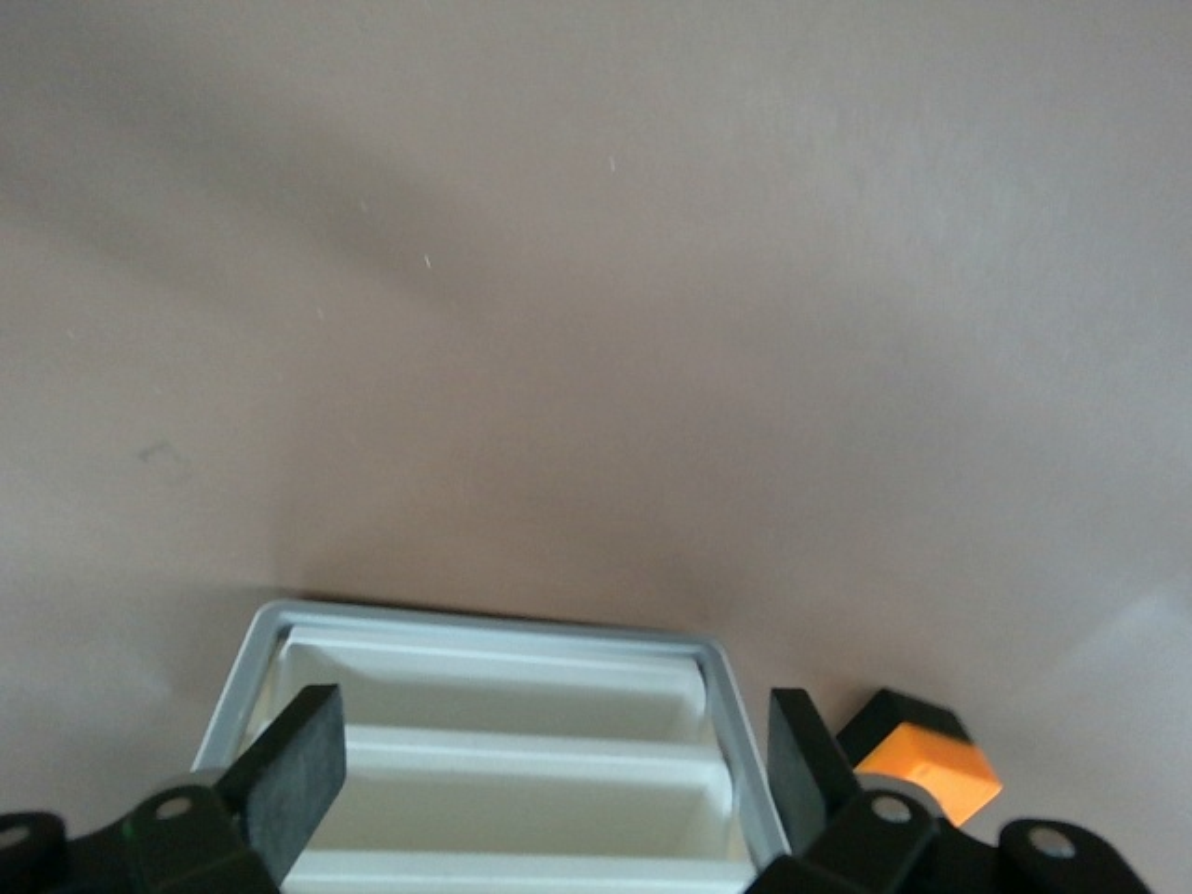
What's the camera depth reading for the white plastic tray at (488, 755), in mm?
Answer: 378
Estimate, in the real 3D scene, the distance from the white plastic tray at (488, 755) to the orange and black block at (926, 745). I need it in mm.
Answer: 294
